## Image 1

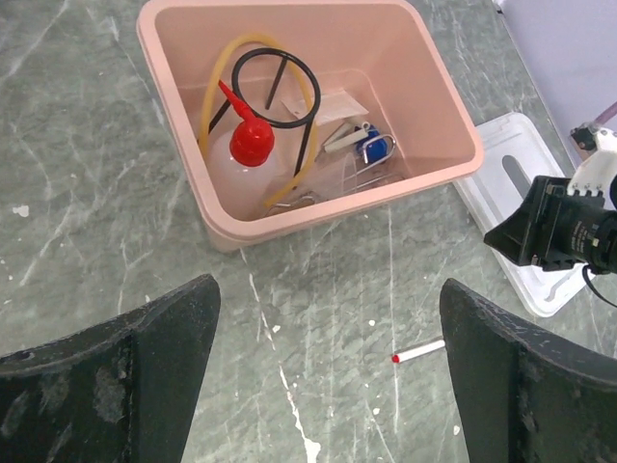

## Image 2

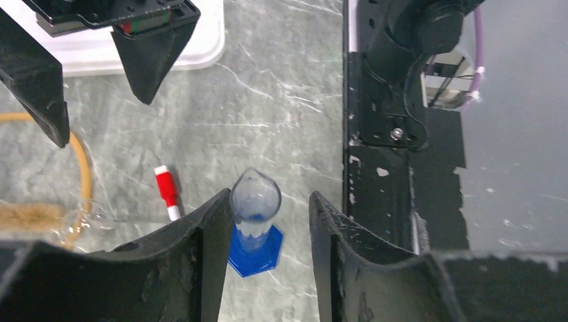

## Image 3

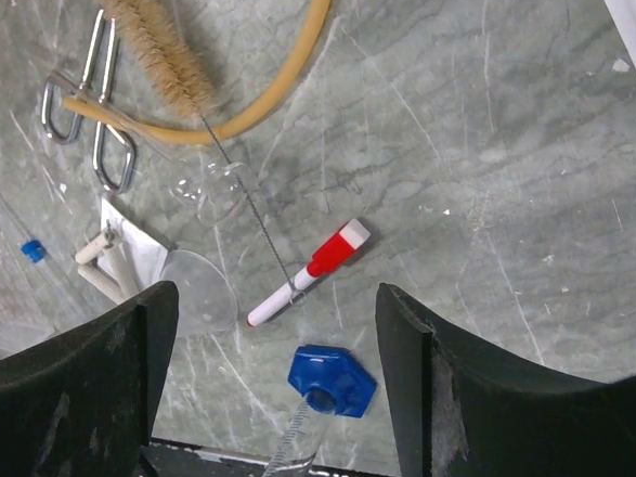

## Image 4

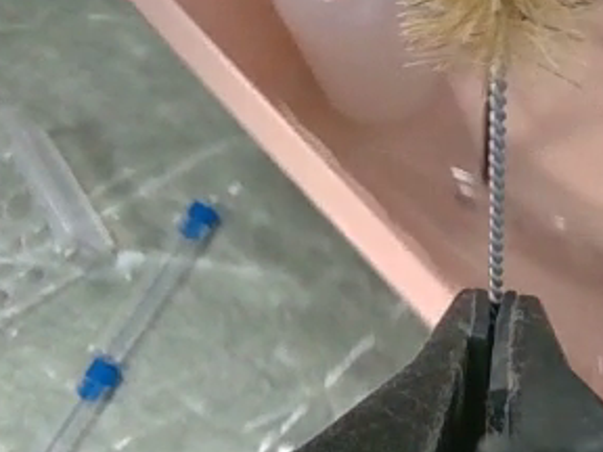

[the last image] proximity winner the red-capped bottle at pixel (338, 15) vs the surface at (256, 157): red-capped bottle at pixel (338, 15)
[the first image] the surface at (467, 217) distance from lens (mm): 569
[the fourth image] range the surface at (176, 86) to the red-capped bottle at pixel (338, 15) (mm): 151
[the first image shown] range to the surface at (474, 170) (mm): 403
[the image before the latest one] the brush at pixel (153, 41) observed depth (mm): 208
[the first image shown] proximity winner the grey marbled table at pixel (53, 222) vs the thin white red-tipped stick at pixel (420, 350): grey marbled table
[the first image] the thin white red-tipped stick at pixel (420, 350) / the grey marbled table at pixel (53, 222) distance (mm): 403
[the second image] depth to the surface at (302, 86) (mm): 323
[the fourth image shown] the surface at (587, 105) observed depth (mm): 425
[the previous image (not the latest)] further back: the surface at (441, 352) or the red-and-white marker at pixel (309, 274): red-and-white marker at pixel (309, 274)
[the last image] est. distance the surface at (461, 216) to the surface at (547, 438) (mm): 349
